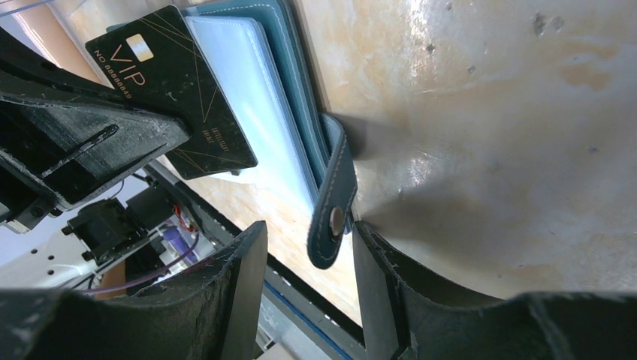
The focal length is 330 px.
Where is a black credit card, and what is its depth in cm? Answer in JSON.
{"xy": [180, 90], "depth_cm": 16.3}
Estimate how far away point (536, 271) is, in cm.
9.1
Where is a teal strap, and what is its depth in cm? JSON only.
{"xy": [331, 217], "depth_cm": 10.5}
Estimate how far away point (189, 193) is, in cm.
47.0
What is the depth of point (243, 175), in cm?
22.8
